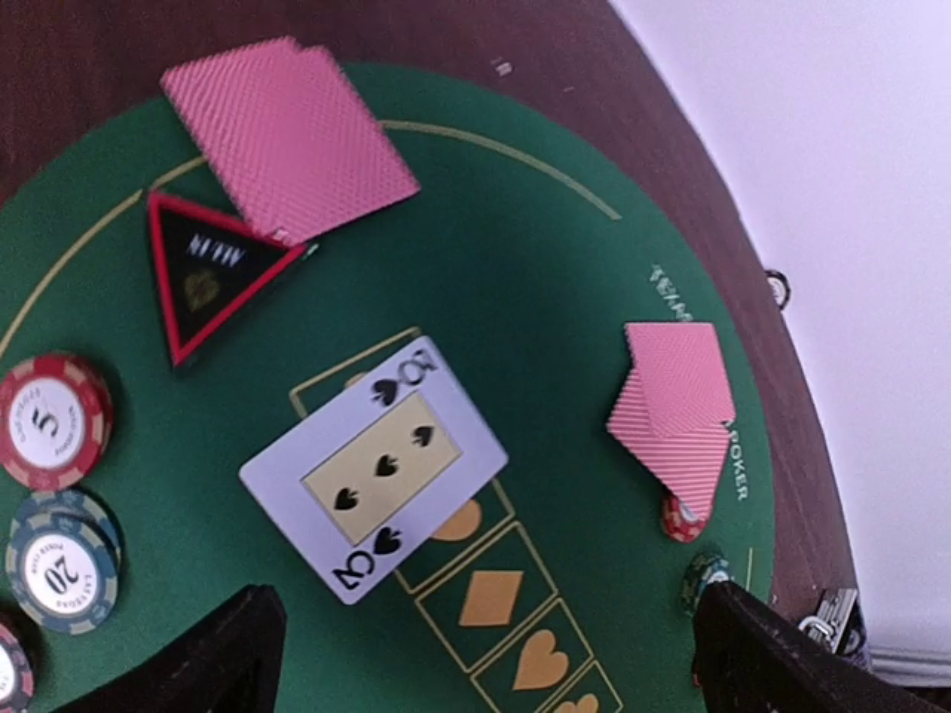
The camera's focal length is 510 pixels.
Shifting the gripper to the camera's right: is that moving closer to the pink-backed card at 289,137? no
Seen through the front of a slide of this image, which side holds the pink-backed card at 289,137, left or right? left
